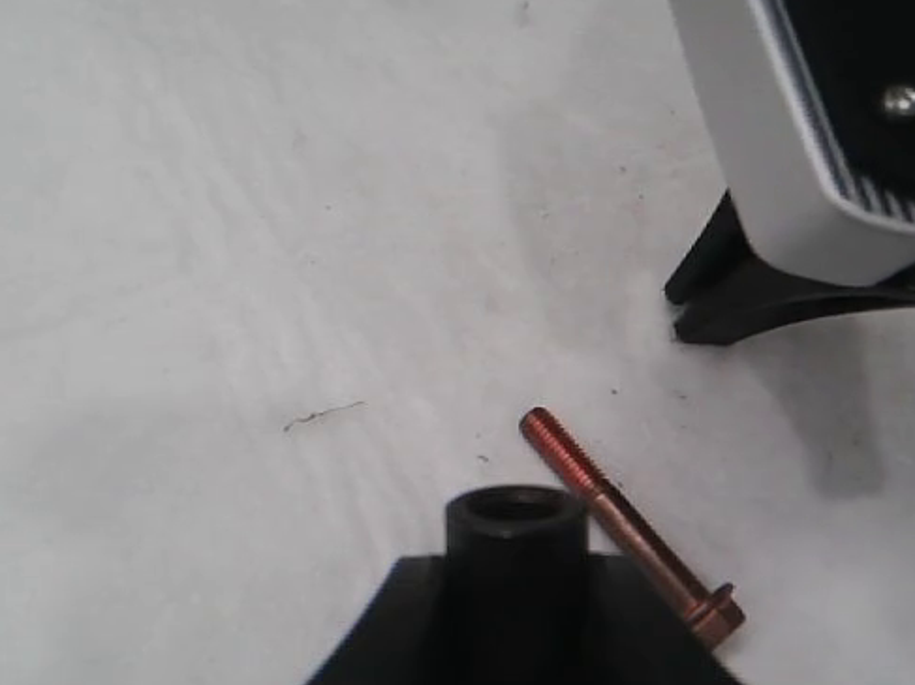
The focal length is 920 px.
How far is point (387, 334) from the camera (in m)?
0.254
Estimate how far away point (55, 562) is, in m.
0.205
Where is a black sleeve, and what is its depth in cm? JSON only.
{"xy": [513, 646], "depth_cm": 10.4}
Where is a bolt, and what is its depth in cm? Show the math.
Position in the image: (626, 520)
Edge pixels: (536, 410), (731, 631)
Size in the image = sqrt((731 - 536)^2 + (631 - 410)^2) = 295 px
True size ≈ 7.2 cm
Depth = focal length * true size / size in the image = 920 * 7.2 / 295 = 22.5 cm
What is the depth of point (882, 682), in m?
0.231
